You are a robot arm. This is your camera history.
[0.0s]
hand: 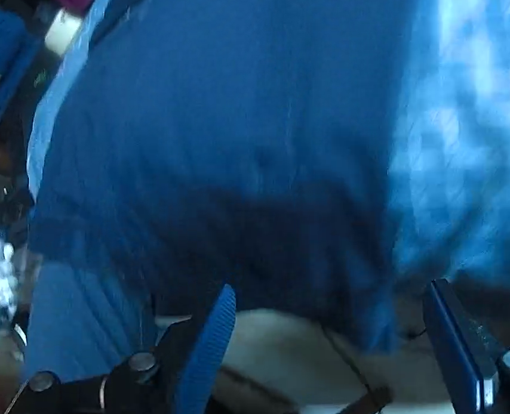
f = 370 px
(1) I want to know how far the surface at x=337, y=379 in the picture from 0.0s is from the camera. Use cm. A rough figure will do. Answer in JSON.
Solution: {"value_cm": 81}
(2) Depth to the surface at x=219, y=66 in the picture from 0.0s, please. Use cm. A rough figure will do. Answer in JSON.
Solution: {"value_cm": 19}
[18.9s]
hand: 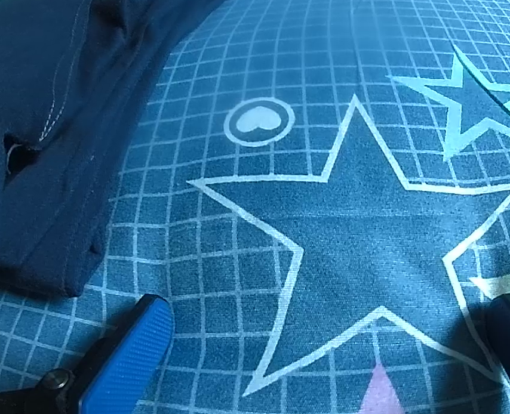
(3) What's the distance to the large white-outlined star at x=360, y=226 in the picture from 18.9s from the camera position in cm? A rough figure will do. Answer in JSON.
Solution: {"value_cm": 11}
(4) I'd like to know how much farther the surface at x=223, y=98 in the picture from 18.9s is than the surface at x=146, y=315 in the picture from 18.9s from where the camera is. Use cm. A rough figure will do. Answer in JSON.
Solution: {"value_cm": 6}
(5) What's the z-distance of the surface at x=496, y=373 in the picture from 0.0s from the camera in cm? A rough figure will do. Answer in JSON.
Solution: {"value_cm": 6}
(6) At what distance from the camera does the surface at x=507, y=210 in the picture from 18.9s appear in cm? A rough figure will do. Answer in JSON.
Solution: {"value_cm": 10}
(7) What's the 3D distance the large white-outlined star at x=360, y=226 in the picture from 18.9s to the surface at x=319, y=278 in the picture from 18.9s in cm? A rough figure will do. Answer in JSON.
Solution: {"value_cm": 2}
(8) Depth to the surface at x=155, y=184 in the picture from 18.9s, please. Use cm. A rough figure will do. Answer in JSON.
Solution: {"value_cm": 13}
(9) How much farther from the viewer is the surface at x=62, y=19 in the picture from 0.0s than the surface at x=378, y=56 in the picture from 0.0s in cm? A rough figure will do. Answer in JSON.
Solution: {"value_cm": 95}
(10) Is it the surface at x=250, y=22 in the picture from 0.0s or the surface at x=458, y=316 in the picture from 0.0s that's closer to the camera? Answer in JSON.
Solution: {"value": "surface at x=458, y=316 in the picture from 0.0s"}
